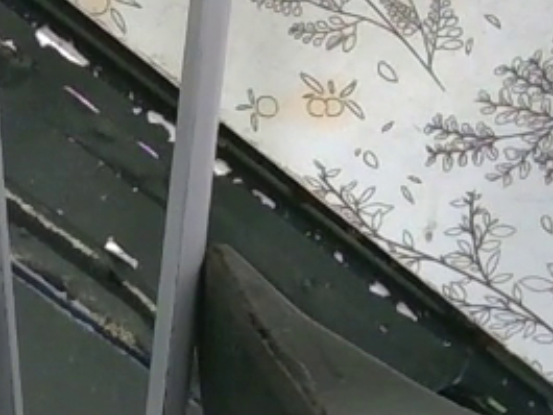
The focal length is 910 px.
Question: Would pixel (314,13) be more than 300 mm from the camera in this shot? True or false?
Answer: false

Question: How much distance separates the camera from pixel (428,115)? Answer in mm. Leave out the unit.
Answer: 239

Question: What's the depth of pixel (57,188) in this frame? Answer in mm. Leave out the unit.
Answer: 238

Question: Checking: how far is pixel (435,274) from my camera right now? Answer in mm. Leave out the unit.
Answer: 259

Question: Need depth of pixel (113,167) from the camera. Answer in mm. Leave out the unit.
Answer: 237

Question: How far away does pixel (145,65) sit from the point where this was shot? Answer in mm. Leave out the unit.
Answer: 226

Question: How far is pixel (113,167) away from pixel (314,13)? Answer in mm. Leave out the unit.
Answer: 65

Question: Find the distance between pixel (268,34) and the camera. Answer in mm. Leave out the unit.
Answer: 226

